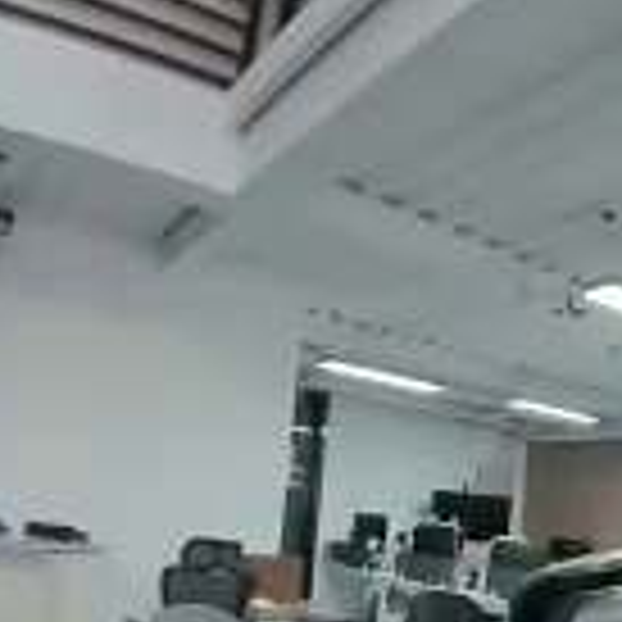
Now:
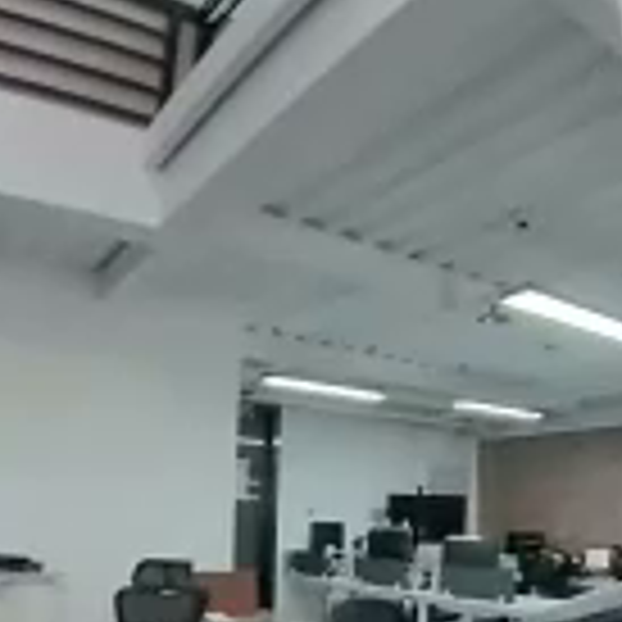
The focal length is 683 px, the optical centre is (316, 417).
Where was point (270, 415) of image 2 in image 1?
[319, 402]
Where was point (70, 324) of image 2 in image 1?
[131, 291]
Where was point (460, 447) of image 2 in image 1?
[509, 447]
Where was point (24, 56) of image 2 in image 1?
[105, 10]
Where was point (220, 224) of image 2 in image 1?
[295, 196]
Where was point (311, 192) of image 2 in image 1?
[393, 168]
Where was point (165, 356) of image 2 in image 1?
[224, 332]
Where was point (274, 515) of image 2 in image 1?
[317, 504]
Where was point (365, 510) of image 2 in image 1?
[410, 505]
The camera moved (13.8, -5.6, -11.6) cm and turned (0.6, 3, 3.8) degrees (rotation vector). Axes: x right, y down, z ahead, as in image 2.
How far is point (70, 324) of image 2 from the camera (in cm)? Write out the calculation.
Same point in image 1: (131, 291)
Lens distortion: too large to triangulate
Estimated depth ≈ 390.6 cm
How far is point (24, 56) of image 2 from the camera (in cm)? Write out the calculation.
Same point in image 1: (105, 10)
Lens distortion: too large to triangulate
Estimated depth ≈ 276.7 cm
